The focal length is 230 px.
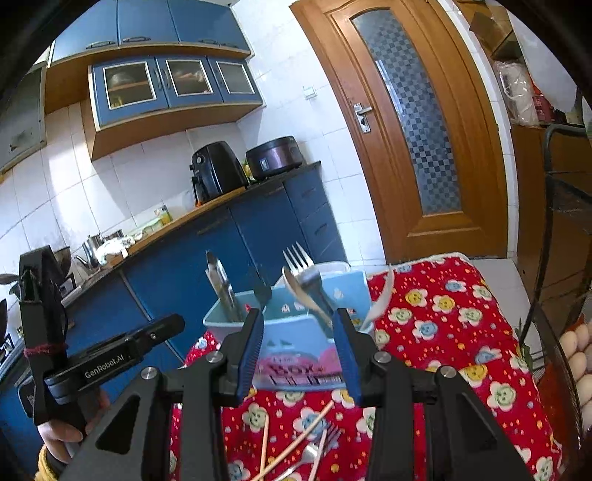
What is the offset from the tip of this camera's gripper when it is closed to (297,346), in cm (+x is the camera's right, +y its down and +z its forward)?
(-0.1, 5.4, 8.8)

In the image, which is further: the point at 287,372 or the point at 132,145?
the point at 132,145

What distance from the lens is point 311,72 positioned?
1043 mm

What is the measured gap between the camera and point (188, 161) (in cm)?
117.7

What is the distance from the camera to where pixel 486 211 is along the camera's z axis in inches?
36.92

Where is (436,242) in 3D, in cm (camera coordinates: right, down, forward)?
(85.1, -9.2, 120.1)

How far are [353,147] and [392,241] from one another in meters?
0.631

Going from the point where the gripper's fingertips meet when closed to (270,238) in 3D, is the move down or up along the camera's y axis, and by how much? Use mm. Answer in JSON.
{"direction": "up", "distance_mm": 118}

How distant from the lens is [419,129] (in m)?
0.948

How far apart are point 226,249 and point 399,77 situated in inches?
48.35

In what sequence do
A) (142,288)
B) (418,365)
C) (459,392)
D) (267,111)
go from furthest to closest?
(267,111)
(142,288)
(418,365)
(459,392)

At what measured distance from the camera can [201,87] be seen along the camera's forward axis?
892 mm

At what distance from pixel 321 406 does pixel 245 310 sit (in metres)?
0.160

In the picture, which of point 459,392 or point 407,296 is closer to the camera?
point 459,392

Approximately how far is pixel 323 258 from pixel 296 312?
1.111 meters

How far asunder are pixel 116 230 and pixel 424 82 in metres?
1.738

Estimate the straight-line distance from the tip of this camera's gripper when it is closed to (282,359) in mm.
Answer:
121

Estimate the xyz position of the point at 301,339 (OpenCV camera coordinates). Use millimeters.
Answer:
(4, 81, 211)

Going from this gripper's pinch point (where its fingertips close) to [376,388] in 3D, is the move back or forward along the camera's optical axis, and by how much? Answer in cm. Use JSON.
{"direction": "back", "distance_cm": 6.3}

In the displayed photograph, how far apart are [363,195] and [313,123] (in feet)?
1.837

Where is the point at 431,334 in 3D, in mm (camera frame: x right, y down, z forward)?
(191, 110, 267)

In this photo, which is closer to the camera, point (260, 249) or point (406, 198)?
point (260, 249)

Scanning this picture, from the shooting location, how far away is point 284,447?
0.190 m

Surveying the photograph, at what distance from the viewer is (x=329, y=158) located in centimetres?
131.9

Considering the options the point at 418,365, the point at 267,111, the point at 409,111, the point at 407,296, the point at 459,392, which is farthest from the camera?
the point at 267,111

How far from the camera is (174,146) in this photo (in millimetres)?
1095

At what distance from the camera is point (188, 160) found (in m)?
1.181
